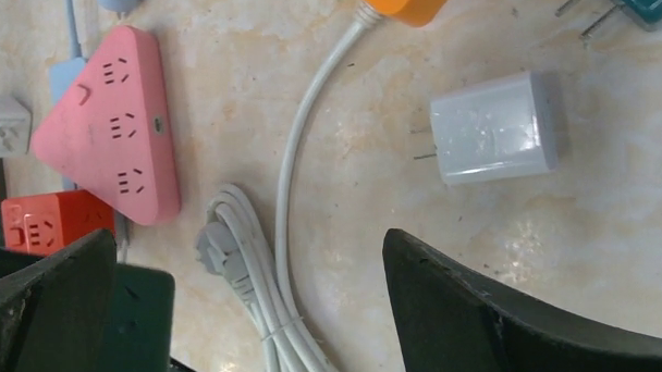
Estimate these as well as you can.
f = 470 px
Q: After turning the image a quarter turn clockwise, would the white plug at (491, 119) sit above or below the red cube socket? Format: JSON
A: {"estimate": "below"}
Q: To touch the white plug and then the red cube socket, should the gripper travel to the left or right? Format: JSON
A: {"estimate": "left"}
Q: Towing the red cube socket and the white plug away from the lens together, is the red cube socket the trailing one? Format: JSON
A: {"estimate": "no"}
